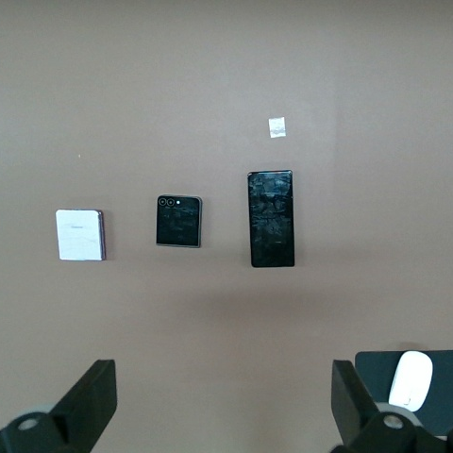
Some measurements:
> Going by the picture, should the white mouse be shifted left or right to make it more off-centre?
right
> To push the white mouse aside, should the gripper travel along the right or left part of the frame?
right
